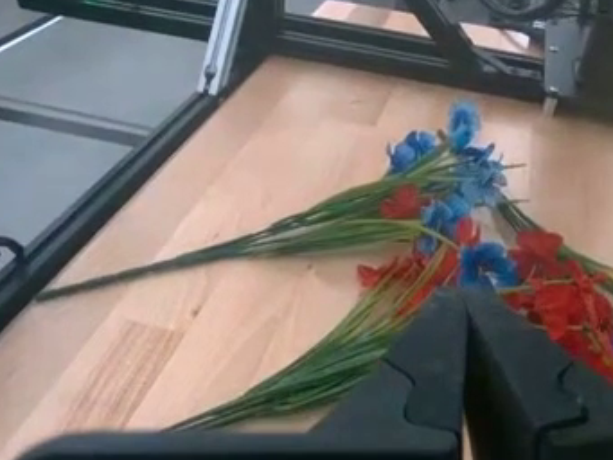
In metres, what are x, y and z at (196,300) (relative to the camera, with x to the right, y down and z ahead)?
(-0.062, 0.042, 0.360)

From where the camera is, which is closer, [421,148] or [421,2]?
[421,148]

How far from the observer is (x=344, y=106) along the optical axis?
54.1cm

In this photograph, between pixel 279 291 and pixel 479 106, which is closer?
pixel 279 291

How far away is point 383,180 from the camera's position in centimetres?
39.7

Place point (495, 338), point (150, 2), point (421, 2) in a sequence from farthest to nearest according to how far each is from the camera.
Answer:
1. point (150, 2)
2. point (421, 2)
3. point (495, 338)

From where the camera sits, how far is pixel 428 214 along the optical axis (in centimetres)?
34.8

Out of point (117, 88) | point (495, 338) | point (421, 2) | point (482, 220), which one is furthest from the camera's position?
point (117, 88)

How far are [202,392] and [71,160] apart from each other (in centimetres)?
172.2

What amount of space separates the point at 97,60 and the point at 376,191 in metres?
2.278

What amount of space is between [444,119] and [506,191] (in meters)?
0.113

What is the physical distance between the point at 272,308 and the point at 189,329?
4.7 centimetres

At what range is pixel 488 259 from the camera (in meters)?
0.304

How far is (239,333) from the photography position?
1.118 ft

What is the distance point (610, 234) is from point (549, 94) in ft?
0.611

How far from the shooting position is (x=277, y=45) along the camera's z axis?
0.617 metres

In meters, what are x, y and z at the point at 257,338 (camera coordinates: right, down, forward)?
(-0.026, 0.061, 0.337)

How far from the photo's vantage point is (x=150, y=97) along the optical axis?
7.166 feet

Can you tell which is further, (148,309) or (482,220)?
(482,220)

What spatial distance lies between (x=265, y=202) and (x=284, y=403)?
6.81 inches

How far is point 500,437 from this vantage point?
7.5 centimetres

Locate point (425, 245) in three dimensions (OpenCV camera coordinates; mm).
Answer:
(72, 9, 348)

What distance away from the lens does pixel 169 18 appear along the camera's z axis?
0.642 metres
